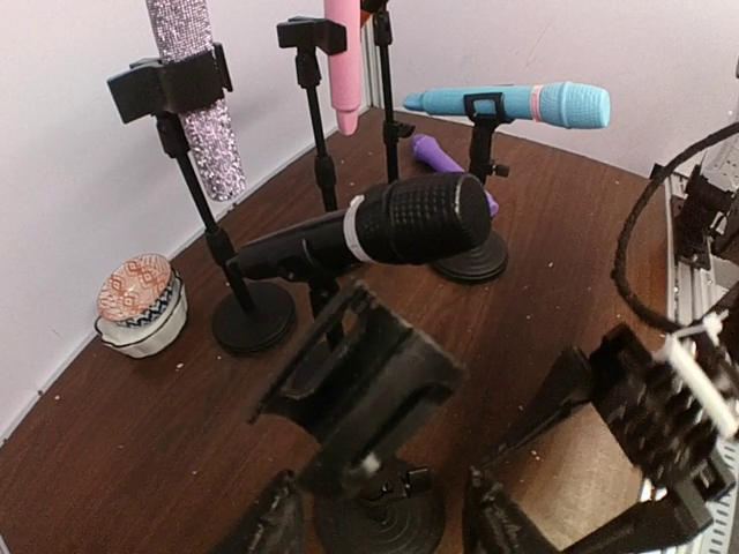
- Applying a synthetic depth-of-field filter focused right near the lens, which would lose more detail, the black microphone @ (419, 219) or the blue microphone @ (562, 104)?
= the blue microphone
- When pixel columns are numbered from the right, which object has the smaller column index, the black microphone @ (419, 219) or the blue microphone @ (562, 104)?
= the blue microphone
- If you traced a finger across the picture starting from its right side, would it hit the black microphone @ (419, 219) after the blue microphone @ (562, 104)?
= yes
